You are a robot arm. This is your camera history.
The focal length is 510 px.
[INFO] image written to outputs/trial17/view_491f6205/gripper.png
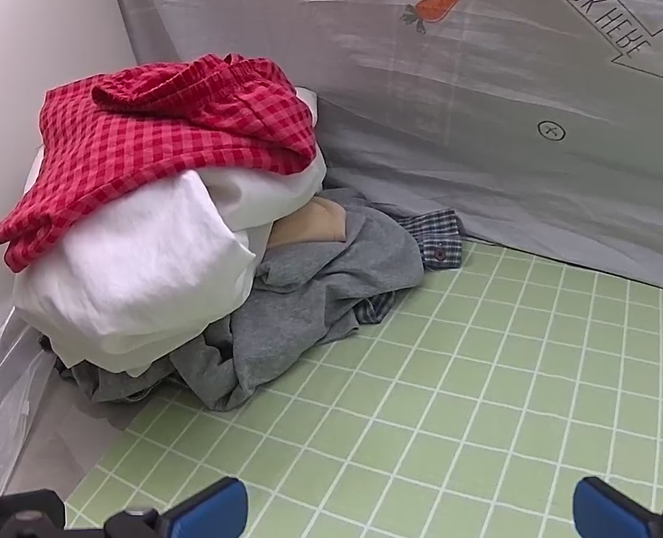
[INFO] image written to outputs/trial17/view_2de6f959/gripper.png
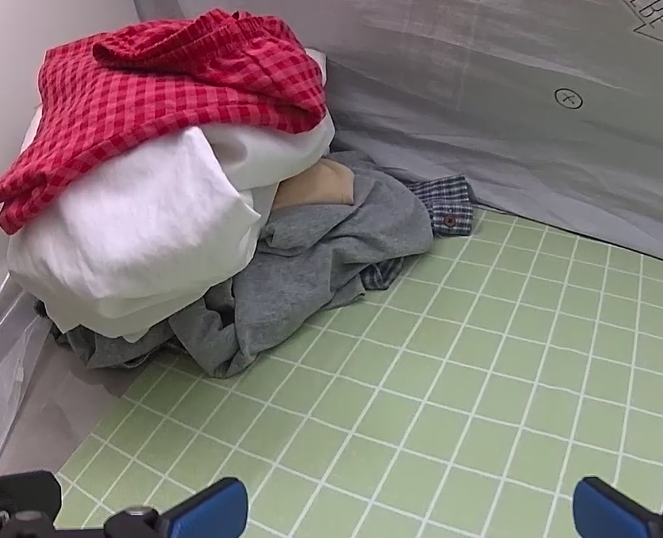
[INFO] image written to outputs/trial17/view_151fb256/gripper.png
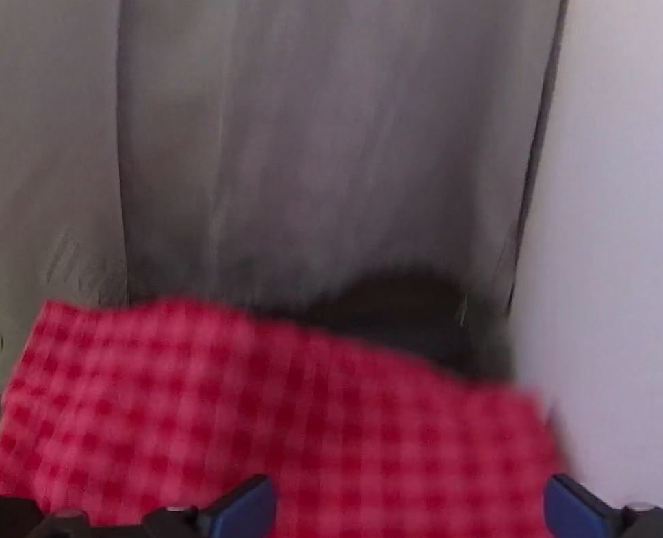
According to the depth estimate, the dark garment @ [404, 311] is 26 centimeters from the camera.
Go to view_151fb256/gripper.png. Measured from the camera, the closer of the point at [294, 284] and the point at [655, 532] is the point at [655, 532].
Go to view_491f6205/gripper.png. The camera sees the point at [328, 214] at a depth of 52 centimeters.
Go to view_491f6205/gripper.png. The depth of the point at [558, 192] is 53 centimeters.
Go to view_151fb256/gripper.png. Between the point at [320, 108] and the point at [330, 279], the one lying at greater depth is the point at [330, 279].
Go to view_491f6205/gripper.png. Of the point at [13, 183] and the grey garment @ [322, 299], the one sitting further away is the point at [13, 183].
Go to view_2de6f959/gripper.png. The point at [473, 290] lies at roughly 47 centimeters from the camera.
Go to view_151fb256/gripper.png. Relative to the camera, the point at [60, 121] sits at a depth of 19 centimeters.
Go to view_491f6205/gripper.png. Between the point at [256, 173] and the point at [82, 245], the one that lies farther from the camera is the point at [256, 173].
